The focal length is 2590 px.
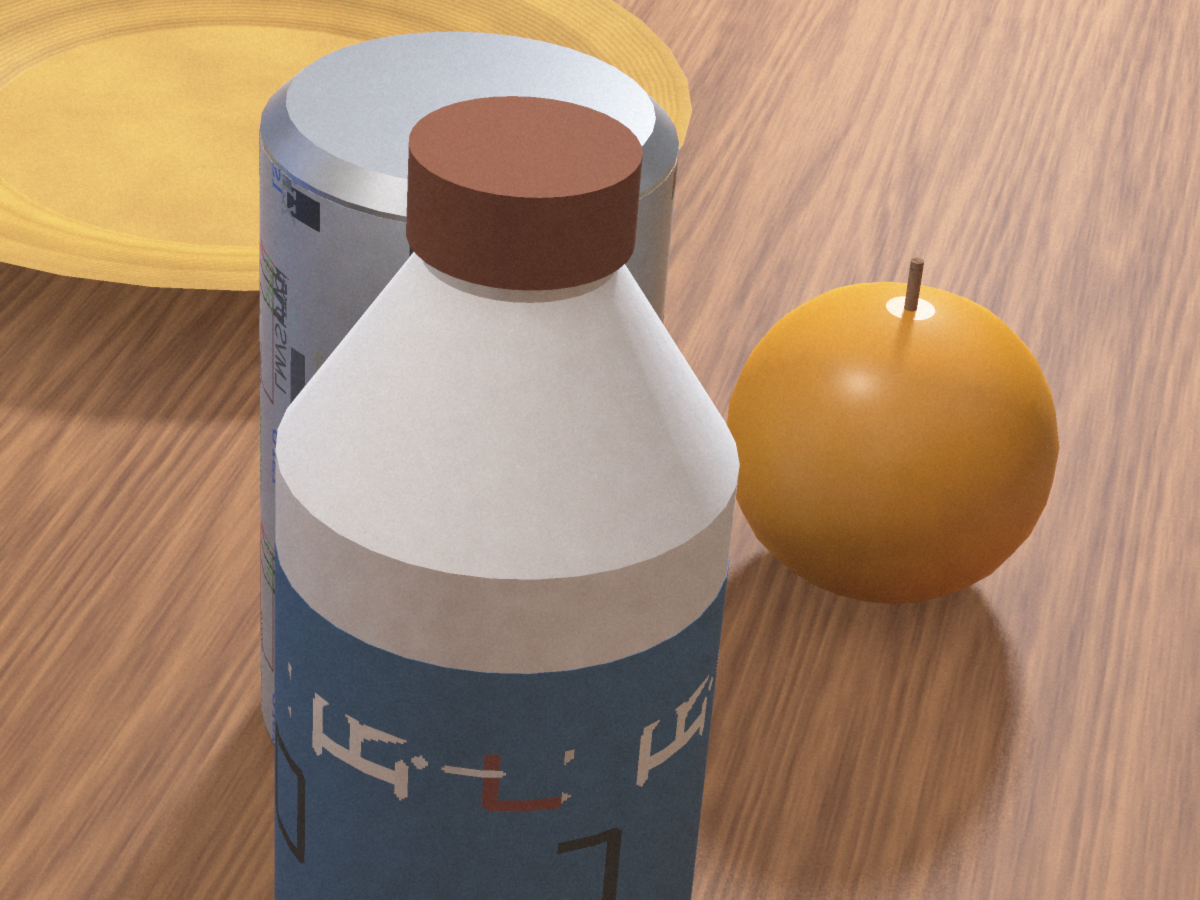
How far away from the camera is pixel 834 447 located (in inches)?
18.81

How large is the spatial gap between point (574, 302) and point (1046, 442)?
0.18 meters

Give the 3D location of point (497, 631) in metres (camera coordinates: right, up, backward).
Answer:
(-0.013, -0.023, -0.333)

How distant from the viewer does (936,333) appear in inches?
19.10

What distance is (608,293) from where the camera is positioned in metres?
0.34

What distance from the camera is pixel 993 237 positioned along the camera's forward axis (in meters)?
0.65

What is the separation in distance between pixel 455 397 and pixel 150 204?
316mm

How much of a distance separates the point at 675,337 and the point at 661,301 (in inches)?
7.14

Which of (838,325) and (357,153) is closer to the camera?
(357,153)

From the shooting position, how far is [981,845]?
1.481 feet

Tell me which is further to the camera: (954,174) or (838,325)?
(954,174)

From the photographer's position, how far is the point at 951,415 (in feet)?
1.56

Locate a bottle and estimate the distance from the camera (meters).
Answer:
(501,546), 0.329 meters

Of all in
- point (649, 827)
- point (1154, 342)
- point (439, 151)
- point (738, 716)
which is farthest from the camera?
point (1154, 342)

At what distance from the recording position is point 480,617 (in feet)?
1.09

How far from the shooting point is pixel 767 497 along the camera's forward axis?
490mm

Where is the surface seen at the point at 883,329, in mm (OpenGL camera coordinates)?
(53, 23, -485)

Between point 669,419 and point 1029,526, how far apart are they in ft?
0.57
